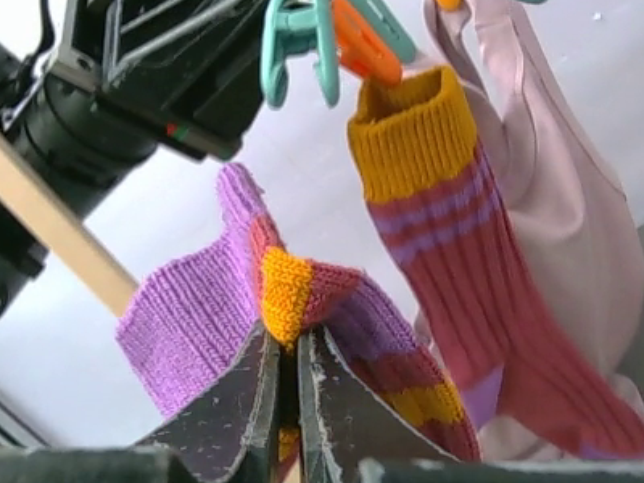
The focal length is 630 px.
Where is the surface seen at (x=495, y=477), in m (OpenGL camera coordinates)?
(0.009, -0.013, -0.034)

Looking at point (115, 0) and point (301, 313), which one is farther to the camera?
point (115, 0)

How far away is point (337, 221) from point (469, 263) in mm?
421

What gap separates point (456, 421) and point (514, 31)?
26.7 centimetres

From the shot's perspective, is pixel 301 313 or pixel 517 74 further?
pixel 517 74

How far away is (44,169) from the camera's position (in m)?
0.249

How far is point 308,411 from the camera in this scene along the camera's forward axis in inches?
3.53

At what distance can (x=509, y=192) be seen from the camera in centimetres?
35.4

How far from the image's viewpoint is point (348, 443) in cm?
7.8

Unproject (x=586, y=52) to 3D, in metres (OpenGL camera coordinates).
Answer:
(0.272, 0.194, -0.651)

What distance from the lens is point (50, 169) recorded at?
0.249m

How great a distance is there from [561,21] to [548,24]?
1.3 centimetres

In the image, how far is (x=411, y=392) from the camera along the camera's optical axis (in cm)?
14.8

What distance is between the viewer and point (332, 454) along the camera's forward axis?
73mm

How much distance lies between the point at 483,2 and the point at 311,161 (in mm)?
342

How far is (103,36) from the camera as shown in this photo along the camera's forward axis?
237 mm

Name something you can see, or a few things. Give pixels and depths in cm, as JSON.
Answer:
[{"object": "teal clip", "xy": [297, 33], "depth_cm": 18.3}, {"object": "pale mauve cloth", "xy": [567, 192], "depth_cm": 32.9}, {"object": "orange clip", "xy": [359, 39], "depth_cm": 25.3}]

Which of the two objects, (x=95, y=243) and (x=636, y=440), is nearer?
(x=95, y=243)
